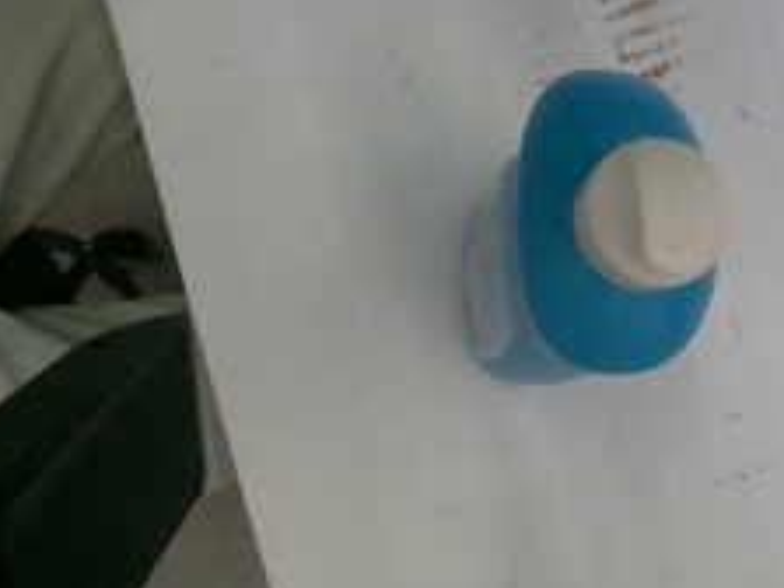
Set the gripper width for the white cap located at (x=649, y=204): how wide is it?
Looks like 3.0 cm.
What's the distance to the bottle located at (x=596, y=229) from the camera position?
It's roughly 16.3 cm from the lens.
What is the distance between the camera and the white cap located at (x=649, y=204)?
15.4 cm from the camera.
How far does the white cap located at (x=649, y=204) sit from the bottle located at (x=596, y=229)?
Straight line: 1.3 cm.
